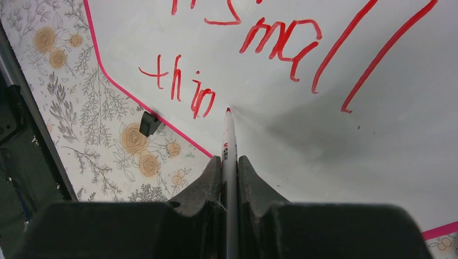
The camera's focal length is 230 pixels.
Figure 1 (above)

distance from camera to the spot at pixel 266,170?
8.5 in.
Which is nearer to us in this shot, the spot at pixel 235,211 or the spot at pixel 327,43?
The spot at pixel 235,211.
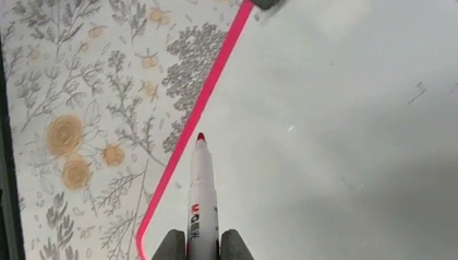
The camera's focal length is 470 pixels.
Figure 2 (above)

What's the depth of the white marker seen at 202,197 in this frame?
6.0 in.
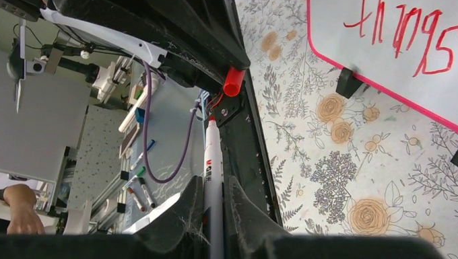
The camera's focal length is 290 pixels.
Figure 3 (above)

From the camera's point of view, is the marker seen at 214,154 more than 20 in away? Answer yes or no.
No.
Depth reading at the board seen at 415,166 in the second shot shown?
7.3 in.
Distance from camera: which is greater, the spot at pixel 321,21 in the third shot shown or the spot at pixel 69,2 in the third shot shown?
The spot at pixel 321,21 in the third shot shown.
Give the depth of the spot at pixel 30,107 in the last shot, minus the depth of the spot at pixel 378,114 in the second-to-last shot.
78.5 in.
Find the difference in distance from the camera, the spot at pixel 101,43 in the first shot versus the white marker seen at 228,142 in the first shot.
3.9 in.
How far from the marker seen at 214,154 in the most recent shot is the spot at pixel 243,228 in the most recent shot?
3.1 in.
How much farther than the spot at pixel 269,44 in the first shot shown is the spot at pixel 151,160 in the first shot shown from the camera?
6.1 in.
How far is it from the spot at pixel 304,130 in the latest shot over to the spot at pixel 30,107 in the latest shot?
95.5 in.
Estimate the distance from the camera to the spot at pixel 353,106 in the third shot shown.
14.2 in.
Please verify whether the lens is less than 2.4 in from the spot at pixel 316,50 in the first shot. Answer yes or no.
No.
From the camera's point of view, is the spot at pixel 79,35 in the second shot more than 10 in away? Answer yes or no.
Yes.
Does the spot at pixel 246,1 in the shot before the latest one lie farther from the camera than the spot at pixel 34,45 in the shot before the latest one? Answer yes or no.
No.
